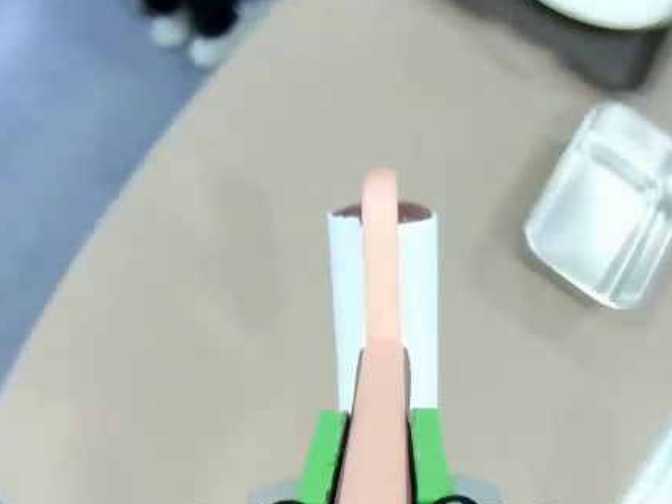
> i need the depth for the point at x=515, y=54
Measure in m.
~0.579 metres
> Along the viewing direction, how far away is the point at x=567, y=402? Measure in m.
~0.501 metres
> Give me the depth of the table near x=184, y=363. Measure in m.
~0.521 metres
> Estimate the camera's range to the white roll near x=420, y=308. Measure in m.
~0.212 metres
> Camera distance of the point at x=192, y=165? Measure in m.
~0.561 metres
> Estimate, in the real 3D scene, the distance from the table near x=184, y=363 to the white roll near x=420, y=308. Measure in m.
~0.364 metres
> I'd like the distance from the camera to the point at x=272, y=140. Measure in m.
~0.563 metres
